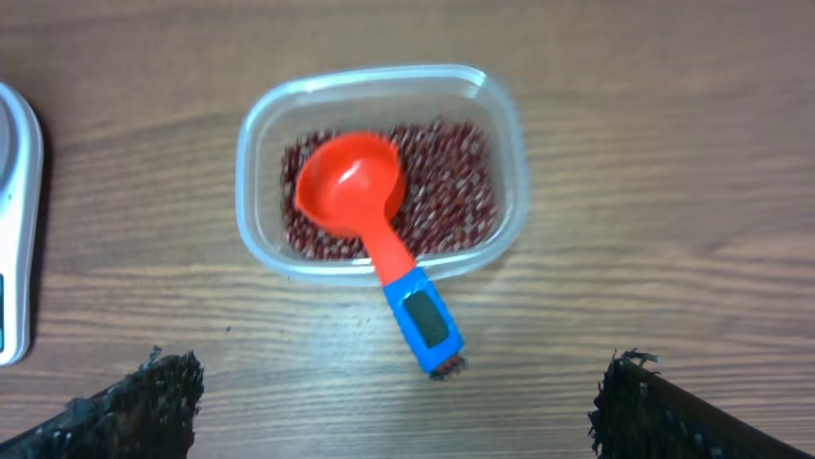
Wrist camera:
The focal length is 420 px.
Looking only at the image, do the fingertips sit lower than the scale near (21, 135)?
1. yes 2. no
1
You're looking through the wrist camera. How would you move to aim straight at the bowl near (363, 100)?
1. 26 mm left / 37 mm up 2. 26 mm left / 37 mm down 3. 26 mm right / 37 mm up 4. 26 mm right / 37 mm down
1
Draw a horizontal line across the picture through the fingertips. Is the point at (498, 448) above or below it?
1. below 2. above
1
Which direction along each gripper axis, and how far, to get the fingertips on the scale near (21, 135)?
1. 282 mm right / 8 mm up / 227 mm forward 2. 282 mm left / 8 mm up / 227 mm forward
2
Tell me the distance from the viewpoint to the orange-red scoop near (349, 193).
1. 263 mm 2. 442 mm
1
